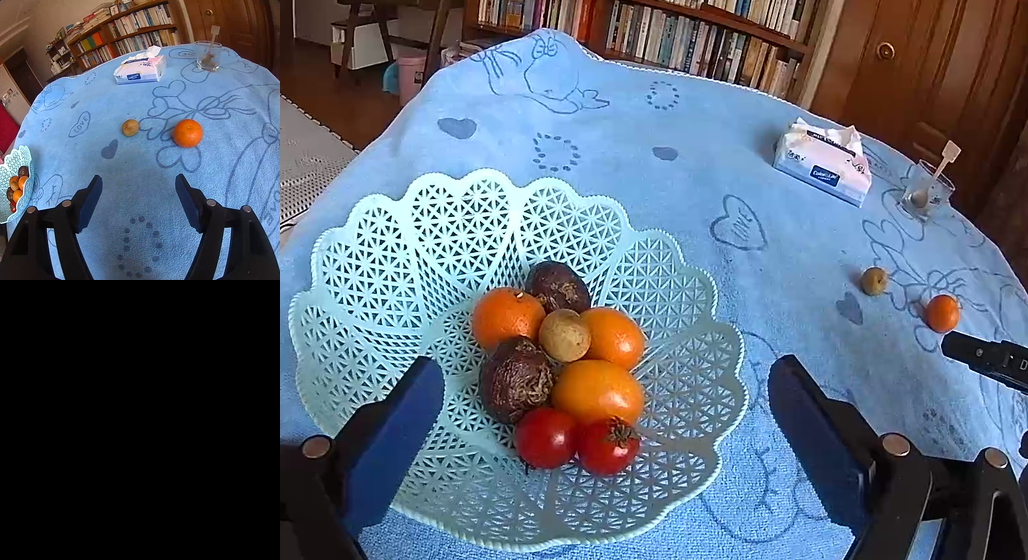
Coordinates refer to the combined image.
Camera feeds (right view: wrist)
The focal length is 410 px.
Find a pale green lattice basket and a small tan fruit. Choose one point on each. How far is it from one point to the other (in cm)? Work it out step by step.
Pale green lattice basket: pixel (394, 271), depth ≈ 20.7 cm
Small tan fruit: pixel (564, 335), depth ≈ 18.8 cm
Offset across the image ≈ 10.2 cm
Depth offset = 20.7 - 18.8 = 1.9 cm
Total distance = √(offset across the image² + depth offset²) = √(10.2² + 1.9²) = 10.4 cm
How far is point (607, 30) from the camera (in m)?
1.50
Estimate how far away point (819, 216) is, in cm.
40.9
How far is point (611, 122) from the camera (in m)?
0.47
